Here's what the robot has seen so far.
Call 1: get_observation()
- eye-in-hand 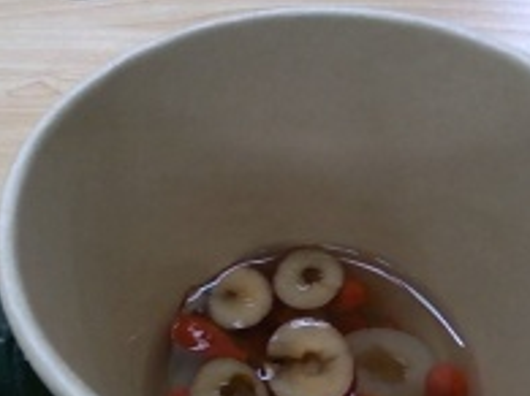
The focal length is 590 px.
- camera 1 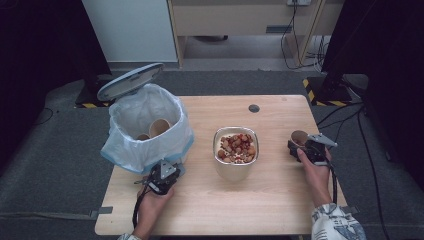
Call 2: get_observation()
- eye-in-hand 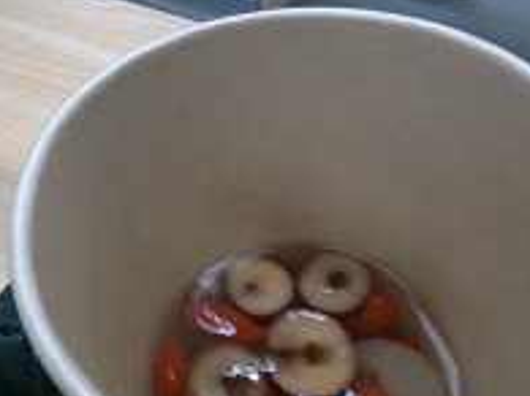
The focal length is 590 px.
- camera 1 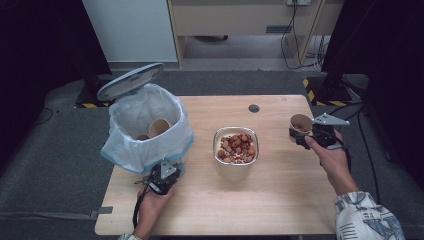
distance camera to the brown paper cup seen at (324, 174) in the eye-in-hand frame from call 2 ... 12.7 centimeters
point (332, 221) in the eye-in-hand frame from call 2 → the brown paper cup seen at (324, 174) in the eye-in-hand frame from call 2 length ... 1.6 centimeters
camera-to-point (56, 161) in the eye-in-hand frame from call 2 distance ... 7.9 centimeters
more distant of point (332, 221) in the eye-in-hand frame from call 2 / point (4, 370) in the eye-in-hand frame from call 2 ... point (332, 221) in the eye-in-hand frame from call 2
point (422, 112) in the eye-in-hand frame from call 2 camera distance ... 10.3 centimeters
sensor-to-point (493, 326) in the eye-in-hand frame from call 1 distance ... 10.0 centimeters
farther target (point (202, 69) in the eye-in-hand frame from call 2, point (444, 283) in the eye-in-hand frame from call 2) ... point (444, 283) in the eye-in-hand frame from call 2
